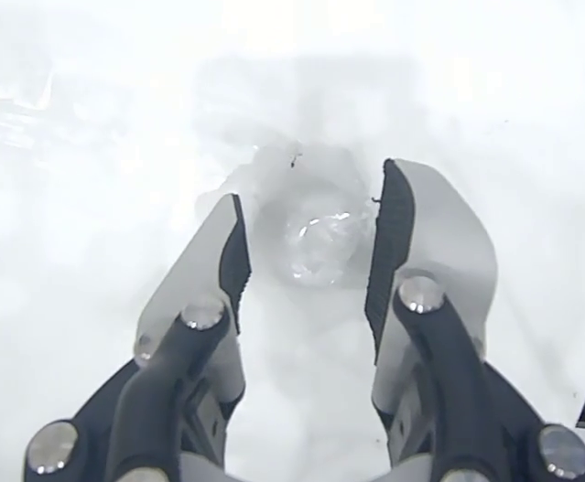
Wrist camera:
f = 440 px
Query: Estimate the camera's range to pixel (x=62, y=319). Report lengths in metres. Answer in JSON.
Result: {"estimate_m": 0.156}
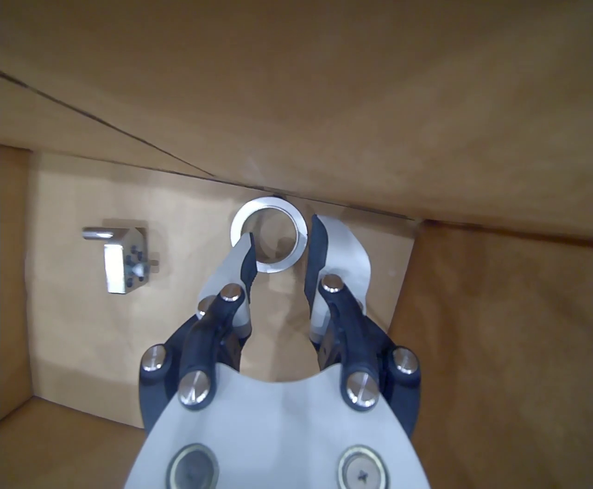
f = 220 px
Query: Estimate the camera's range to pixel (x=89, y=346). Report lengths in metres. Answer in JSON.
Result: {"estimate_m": 0.171}
